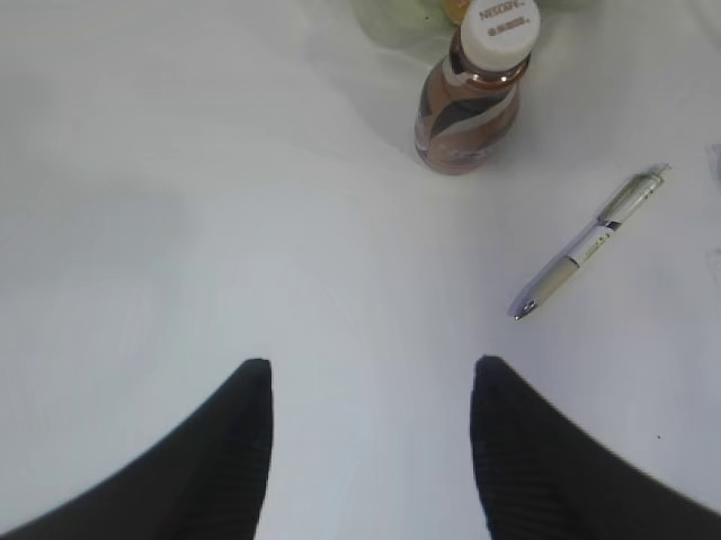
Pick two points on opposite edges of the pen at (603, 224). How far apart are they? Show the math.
Real size ≈ 15.0 cm
Edges: (514, 317), (662, 164)
Apparent size = √((662 − 514)² + (317 − 164)²) = 213 px
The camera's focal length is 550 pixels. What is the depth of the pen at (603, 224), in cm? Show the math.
Depth = focal length × real size / apparent size = 550 × 15.0 / 213 = 38.7 cm
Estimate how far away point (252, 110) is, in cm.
40.2
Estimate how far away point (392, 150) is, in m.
0.396
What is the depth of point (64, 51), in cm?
41.0
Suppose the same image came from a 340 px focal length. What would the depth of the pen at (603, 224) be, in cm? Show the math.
Depth = focal length × real size / apparent size = 340 × 15.0 / 213 = 23.9 cm
